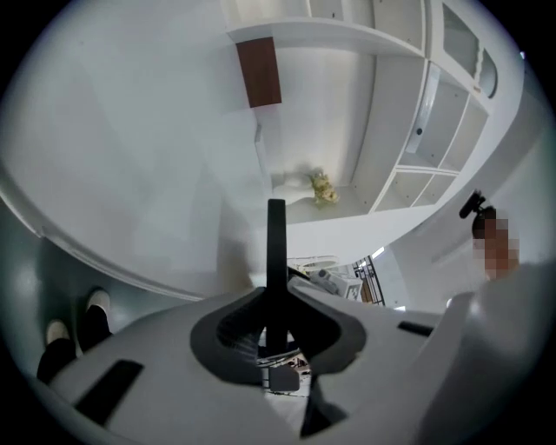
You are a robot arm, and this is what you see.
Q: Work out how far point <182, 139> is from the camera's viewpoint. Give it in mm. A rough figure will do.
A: 75
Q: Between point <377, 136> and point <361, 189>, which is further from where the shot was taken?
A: point <361, 189>
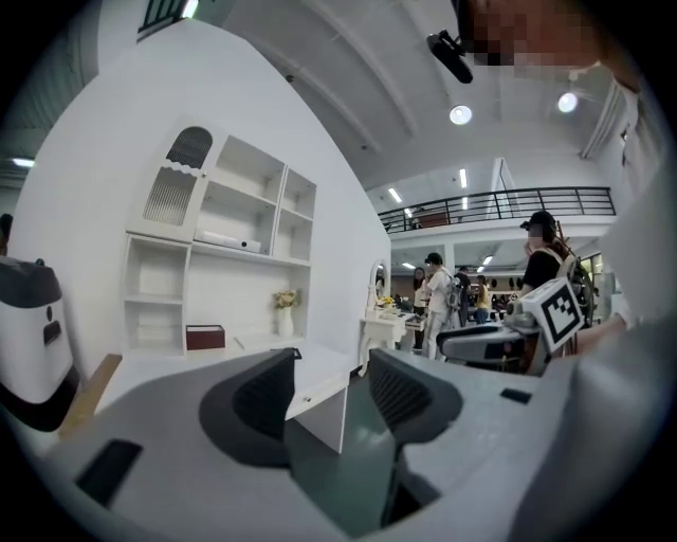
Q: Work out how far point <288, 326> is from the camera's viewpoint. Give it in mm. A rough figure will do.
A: 1001
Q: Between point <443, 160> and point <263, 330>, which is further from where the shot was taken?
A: point <443, 160>
